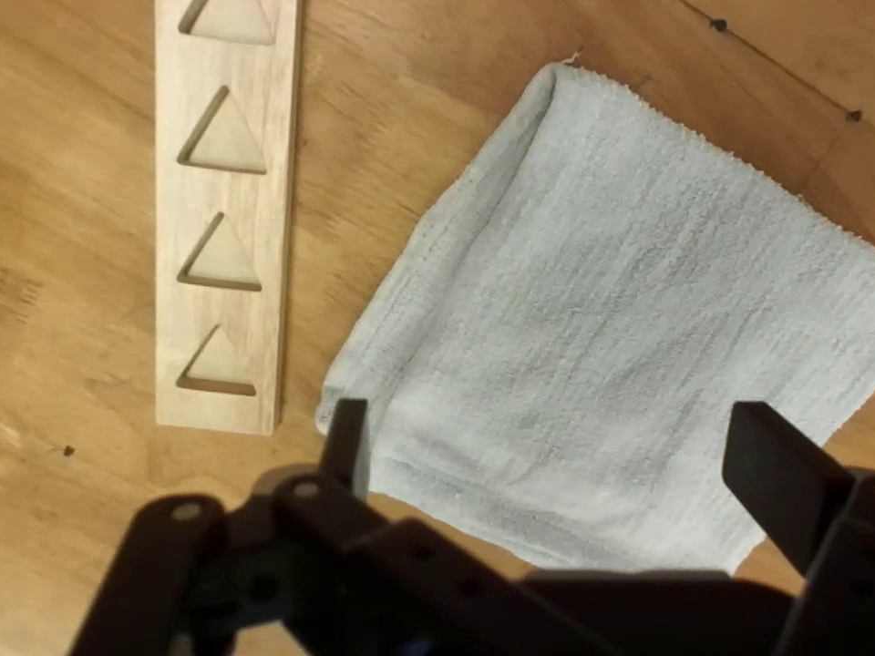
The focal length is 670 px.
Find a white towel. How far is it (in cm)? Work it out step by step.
Pixel: (622, 290)
Edges: (501, 545), (747, 165)
Apparent size = √((747 - 501)² + (545 - 165)²) = 453 px
True size ≈ 20.6 cm
Depth = focal length · true size / apparent size = 670 · 20.6 / 453 = 30.5 cm
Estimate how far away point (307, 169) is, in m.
0.28
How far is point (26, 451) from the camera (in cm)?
32.3
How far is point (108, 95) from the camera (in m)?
0.27
